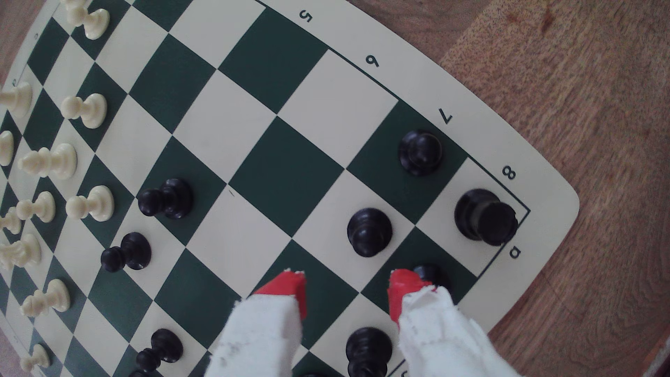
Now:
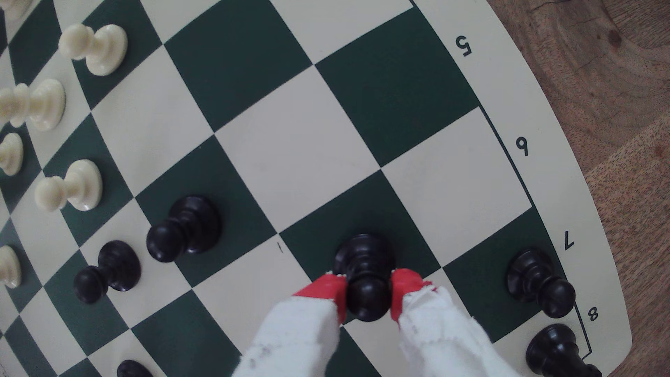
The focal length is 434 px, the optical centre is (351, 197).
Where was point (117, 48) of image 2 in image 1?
[100, 107]
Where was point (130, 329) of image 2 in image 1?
[153, 300]
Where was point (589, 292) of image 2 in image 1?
[496, 155]
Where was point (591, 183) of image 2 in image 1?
[448, 66]
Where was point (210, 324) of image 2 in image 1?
[204, 269]
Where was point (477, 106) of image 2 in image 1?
[328, 49]
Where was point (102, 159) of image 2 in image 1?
[109, 182]
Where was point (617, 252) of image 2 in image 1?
[506, 113]
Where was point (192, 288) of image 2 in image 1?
[185, 247]
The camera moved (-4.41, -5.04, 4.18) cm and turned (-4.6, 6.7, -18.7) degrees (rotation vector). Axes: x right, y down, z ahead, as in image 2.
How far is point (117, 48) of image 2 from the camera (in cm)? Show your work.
Same point in image 1: (100, 107)
Lens distortion: too large to triangulate
Depth by eye ~ 11.3 cm
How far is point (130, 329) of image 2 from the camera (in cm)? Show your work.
Same point in image 1: (153, 300)
Lens distortion: too large to triangulate
Depth by eye ~ 13.4 cm
